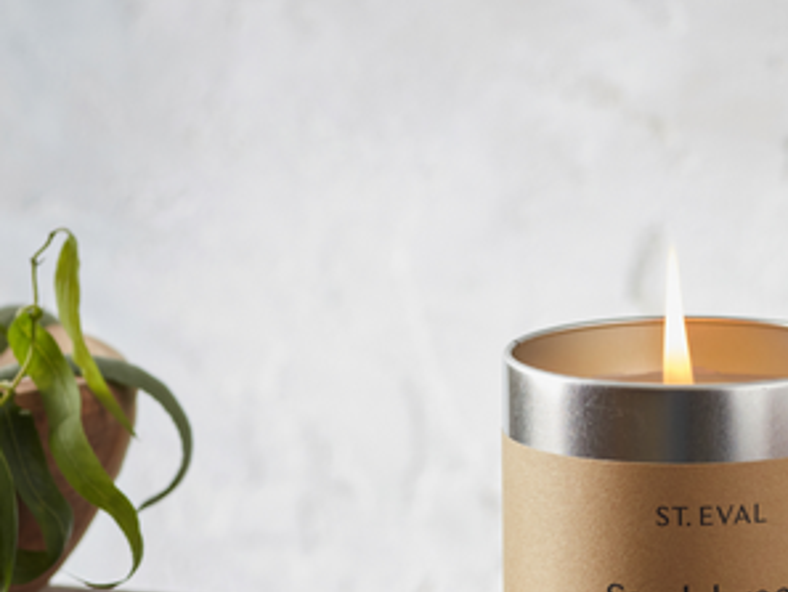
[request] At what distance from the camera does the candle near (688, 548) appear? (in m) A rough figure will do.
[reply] 0.50 meters.
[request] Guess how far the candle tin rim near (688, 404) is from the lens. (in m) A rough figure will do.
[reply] 0.50 meters.
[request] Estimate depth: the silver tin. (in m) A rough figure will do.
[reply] 0.50 meters.
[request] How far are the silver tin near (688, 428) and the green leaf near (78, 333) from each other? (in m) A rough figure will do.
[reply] 0.15 meters.
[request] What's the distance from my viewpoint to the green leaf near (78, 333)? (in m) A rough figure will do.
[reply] 0.56 meters.
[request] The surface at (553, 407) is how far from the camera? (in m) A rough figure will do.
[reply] 0.51 meters.
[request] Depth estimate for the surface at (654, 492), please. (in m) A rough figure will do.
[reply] 0.50 meters.
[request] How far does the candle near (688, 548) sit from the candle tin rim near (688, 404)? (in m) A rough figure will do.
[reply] 0.03 meters.
